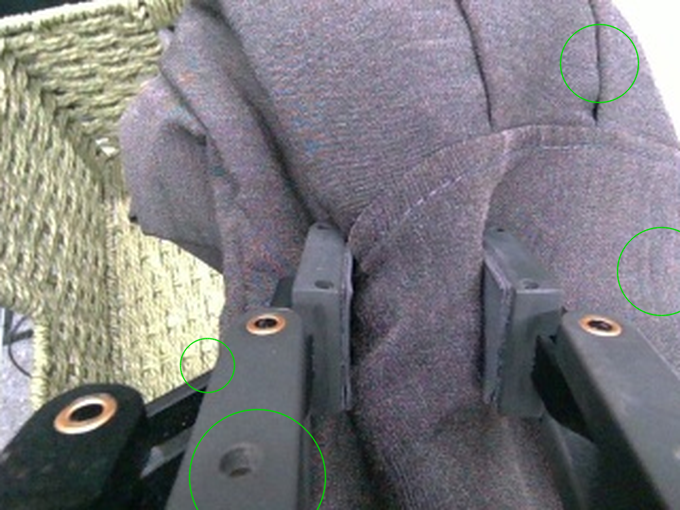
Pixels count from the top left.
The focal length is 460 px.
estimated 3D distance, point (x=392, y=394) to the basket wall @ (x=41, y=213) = 24 cm
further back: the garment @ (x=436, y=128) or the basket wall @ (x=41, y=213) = the basket wall
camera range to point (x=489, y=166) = 10 cm
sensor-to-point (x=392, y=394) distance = 9 cm
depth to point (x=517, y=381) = 8 cm
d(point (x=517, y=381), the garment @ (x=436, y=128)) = 6 cm
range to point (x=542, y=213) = 11 cm
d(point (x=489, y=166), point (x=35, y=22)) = 27 cm
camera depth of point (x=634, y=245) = 11 cm
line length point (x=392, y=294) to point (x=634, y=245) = 7 cm
